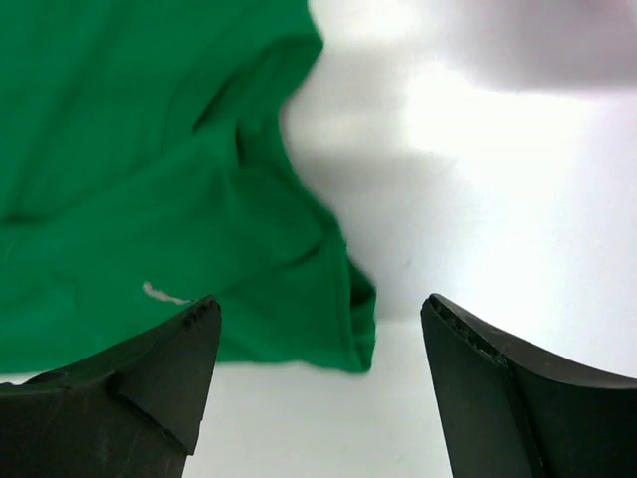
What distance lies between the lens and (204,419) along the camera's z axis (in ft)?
0.946

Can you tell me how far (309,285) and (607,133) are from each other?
0.177m

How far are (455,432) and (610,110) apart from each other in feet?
0.591

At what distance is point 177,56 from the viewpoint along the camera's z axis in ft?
0.667

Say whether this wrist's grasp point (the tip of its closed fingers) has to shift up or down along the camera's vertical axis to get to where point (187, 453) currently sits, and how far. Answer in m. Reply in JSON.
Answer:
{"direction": "down", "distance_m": 0.035}

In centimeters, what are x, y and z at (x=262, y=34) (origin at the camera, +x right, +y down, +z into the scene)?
(-3.1, -10.5, 19.7)

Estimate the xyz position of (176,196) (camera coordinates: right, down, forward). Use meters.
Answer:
(-0.085, -0.026, 0.226)

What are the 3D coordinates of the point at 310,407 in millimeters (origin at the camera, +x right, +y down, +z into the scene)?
(-9, 116, 272)

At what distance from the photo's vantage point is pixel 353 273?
234 millimetres

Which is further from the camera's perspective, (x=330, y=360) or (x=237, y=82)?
(x=330, y=360)

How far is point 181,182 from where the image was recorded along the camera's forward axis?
0.731 feet

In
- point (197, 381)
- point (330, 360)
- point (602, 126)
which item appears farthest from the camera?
point (330, 360)

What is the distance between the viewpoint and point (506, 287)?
0.227 meters

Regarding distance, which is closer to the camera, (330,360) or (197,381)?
(197,381)

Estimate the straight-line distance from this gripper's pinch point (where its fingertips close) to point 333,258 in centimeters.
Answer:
8.2

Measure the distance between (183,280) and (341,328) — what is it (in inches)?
4.06

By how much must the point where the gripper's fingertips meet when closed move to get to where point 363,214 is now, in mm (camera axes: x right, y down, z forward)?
(25, -39, 76)

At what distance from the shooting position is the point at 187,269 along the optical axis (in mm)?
242

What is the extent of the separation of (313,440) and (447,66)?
257 millimetres

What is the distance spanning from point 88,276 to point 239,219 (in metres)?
0.111

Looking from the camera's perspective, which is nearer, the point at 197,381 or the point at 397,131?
the point at 197,381

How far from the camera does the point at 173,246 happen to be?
24.0 centimetres

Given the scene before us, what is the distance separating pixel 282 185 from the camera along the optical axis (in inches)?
8.76

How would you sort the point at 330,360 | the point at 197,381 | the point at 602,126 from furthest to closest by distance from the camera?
the point at 330,360 → the point at 602,126 → the point at 197,381

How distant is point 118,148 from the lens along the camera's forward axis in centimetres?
22.5

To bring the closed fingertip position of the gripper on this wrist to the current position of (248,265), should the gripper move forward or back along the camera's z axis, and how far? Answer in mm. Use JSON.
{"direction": "forward", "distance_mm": 87}

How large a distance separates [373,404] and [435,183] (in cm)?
15.4
